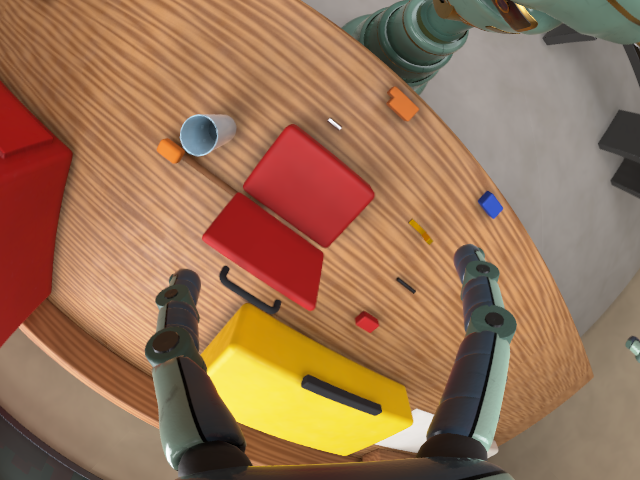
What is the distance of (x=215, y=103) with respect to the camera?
515 millimetres

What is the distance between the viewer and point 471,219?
633mm

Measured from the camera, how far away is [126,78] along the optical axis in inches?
18.53

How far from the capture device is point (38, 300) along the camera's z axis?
2.136 feet

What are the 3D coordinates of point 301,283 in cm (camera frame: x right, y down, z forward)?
(-3.1, 7.4, 47.6)

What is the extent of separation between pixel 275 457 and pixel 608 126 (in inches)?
118.43

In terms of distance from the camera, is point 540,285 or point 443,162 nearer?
point 443,162

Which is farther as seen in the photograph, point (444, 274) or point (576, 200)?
point (576, 200)

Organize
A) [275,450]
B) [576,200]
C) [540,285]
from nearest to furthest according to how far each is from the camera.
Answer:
[540,285] < [275,450] < [576,200]

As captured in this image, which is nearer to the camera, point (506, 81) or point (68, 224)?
point (68, 224)

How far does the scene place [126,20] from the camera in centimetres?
40.3

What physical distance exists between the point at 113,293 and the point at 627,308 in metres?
4.354

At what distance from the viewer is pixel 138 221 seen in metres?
0.631

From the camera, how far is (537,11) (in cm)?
17.2

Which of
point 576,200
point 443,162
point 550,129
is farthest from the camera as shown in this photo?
point 576,200

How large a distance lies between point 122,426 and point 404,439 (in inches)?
66.94

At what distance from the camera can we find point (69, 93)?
0.464 m

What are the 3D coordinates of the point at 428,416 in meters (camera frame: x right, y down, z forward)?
(0.496, 0.806, 1.053)

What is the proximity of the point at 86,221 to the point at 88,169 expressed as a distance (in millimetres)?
163

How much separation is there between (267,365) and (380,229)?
1.355 feet

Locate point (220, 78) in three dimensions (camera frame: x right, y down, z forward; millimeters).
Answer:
(-205, -332, 492)

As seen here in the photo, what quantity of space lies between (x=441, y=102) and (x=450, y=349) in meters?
1.184

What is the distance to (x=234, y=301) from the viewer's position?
0.739 m
